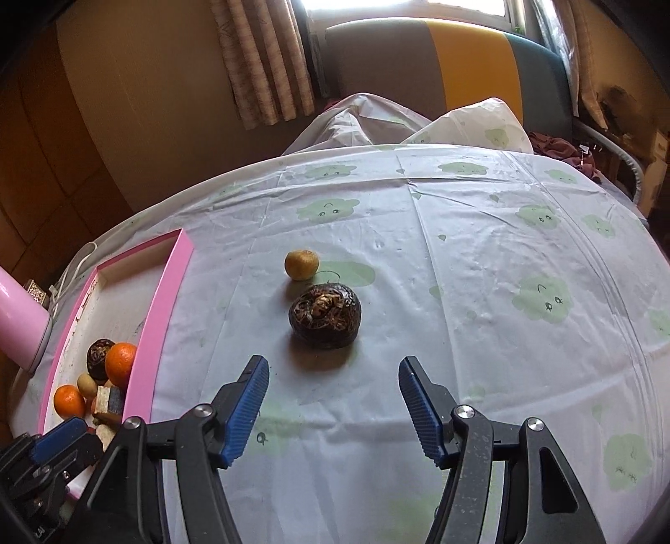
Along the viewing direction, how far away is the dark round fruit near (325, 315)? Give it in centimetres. That's 15.4 cm.
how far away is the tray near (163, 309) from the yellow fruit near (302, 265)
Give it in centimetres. My estimate is 13.7 cm.
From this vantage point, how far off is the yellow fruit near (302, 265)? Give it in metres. Roughly 0.193 m from the viewpoint.
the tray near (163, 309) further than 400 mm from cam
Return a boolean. false
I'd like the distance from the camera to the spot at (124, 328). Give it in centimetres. I'd say 20.9 cm.
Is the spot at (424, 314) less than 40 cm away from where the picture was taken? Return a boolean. true
